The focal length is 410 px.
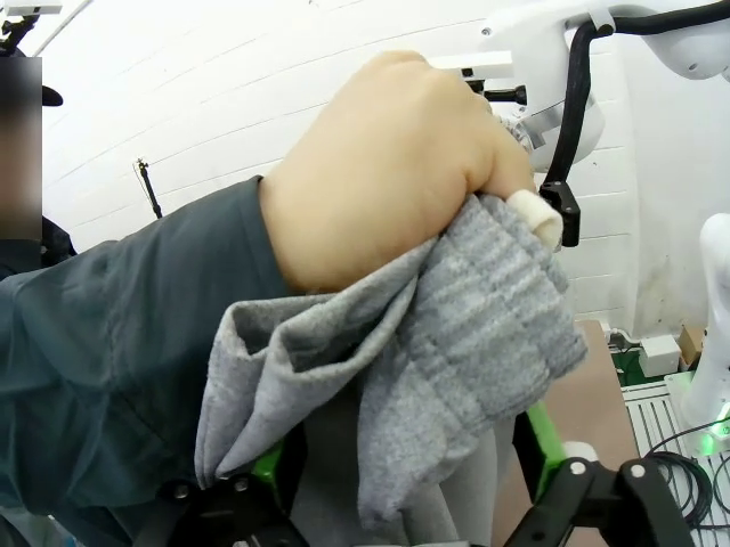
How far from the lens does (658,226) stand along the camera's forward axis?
139.3 cm

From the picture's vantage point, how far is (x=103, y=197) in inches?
84.80

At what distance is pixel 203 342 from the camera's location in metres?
0.131

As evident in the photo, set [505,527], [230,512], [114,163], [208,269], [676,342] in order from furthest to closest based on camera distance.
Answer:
[114,163], [676,342], [505,527], [208,269], [230,512]

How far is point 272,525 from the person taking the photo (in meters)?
0.087

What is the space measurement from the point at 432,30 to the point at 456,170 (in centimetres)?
155.8

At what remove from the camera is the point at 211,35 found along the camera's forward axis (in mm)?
1553

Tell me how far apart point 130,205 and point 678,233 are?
2796 millimetres

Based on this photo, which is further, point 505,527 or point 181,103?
point 181,103

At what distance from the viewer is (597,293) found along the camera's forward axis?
5.282ft

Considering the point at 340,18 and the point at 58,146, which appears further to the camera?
the point at 58,146

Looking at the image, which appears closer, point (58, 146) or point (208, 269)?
point (208, 269)

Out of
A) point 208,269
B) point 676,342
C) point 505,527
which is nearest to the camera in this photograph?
point 208,269

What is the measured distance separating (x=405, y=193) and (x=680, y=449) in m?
0.787

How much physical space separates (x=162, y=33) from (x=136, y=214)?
3.433ft

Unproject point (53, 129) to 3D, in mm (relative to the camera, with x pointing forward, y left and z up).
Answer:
(2019, 2034, 982)

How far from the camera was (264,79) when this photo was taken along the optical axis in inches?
63.30

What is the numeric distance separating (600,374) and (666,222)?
1.185m

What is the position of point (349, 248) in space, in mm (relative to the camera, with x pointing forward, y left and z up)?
(126, 4, 9)

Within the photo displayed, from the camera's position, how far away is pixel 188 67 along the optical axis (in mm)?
1648

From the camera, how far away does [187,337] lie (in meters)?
0.131

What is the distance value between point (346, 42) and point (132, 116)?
1226 millimetres

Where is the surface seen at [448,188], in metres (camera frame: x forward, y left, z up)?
(0.125, -0.027, 0.028)
